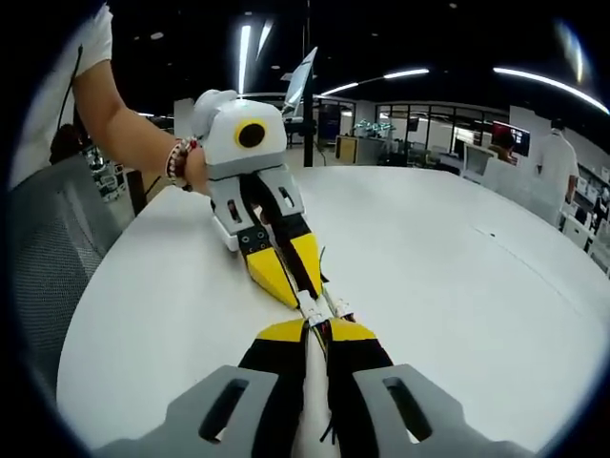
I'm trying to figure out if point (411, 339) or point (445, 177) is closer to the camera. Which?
Point (411, 339).
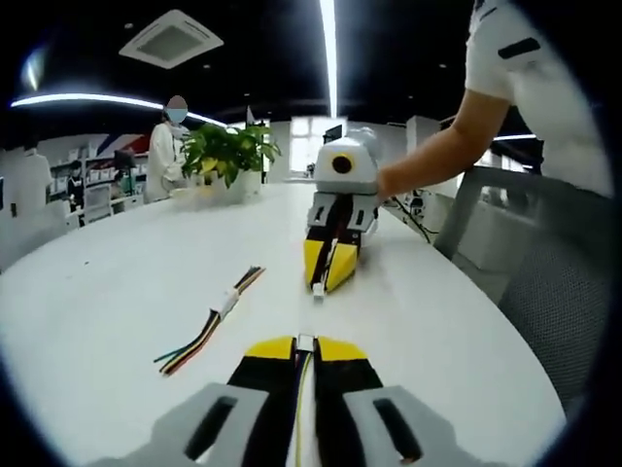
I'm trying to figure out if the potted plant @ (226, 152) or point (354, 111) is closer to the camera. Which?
The potted plant @ (226, 152).
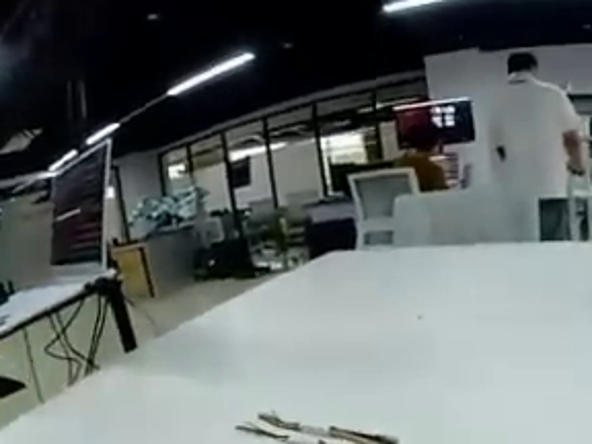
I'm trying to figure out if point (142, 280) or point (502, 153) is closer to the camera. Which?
Point (502, 153).
